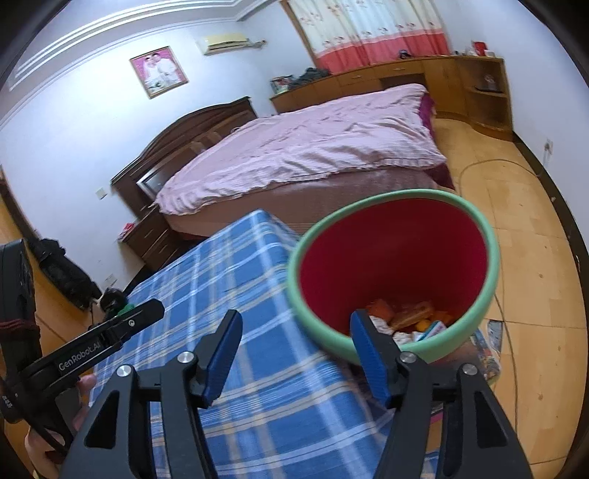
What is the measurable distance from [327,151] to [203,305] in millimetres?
667

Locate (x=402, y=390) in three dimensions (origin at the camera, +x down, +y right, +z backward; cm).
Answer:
(4.6, 3.7, -6.1)

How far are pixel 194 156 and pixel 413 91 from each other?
210.9 cm

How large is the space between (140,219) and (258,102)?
2.398 meters

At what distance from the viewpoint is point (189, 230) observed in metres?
1.589

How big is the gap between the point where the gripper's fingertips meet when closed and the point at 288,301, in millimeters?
144

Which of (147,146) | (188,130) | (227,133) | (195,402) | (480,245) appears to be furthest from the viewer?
(227,133)

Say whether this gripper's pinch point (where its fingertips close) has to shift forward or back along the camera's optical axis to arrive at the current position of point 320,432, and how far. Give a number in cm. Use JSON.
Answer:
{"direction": "forward", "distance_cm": 1.9}

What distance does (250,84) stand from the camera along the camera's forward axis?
101.39 inches

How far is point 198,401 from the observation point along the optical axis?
0.061 m

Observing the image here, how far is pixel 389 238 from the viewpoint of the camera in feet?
1.080

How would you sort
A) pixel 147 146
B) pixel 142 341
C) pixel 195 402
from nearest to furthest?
pixel 195 402, pixel 142 341, pixel 147 146

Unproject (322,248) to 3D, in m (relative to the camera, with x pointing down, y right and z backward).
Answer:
(-0.011, 0.038, -0.315)

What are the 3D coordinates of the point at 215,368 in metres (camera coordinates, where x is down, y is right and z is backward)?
(0.043, -0.031, -0.076)

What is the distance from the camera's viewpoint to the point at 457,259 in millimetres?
258

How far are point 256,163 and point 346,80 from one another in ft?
7.513

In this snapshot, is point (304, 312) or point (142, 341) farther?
point (142, 341)

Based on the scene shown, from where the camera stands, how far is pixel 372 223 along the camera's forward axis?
325 millimetres

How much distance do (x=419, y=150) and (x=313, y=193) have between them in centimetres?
39.4

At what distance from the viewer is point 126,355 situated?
330 mm

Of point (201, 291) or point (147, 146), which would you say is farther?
point (147, 146)

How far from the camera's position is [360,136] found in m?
0.694

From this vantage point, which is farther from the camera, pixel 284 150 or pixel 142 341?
pixel 284 150

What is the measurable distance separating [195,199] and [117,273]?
121.5 centimetres

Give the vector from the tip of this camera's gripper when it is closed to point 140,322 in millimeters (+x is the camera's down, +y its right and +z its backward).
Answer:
(13, -117, -6)

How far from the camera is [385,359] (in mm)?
75

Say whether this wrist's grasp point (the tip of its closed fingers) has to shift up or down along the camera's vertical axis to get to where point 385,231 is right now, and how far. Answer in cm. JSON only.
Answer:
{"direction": "up", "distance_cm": 7.4}
